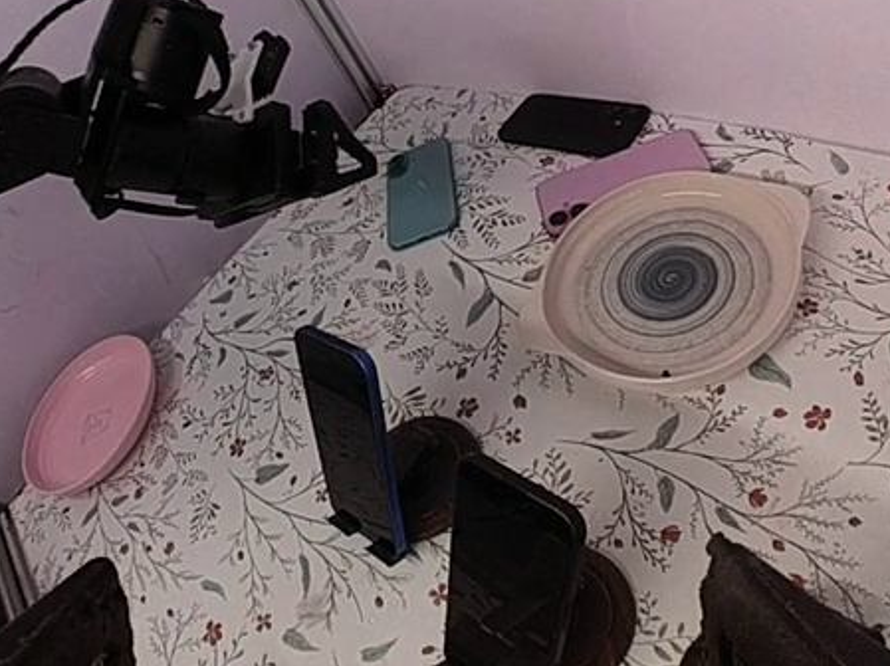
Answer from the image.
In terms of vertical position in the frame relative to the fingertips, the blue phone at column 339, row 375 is further up.
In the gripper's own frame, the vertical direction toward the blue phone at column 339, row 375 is down.
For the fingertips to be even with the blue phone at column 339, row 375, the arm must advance 24 centimetres.
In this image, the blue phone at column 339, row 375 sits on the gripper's left.
